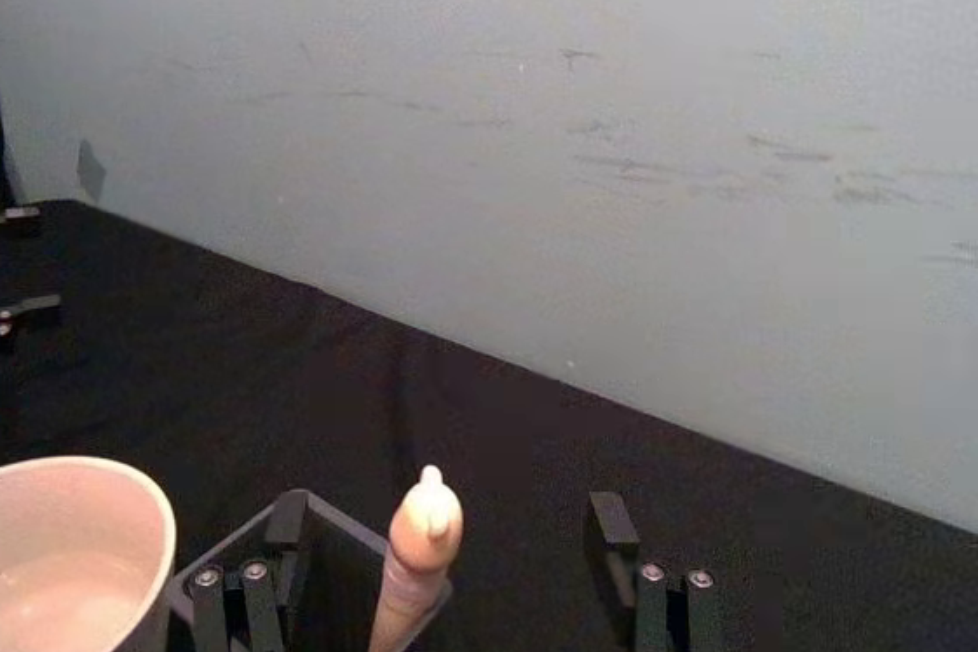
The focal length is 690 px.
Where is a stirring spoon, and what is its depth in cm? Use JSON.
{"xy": [417, 574], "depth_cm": 16.2}
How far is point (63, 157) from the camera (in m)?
0.841
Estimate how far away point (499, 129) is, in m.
0.445
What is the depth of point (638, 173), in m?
0.398
